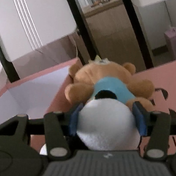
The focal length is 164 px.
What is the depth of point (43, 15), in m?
0.435
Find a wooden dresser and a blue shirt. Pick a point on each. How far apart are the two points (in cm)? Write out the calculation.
Wooden dresser: pixel (107, 19), depth ~ 87.7 cm
Blue shirt: pixel (109, 81), depth ~ 27.4 cm
Offset across the image ~ 28.2 cm
Depth offset = 87.7 - 27.4 = 60.3 cm
Straight-line distance = sqrt(offset across the image**2 + depth offset**2) = sqrt(28.2**2 + 60.3**2) = 66.6 cm
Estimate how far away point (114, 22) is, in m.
0.883
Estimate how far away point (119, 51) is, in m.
0.958
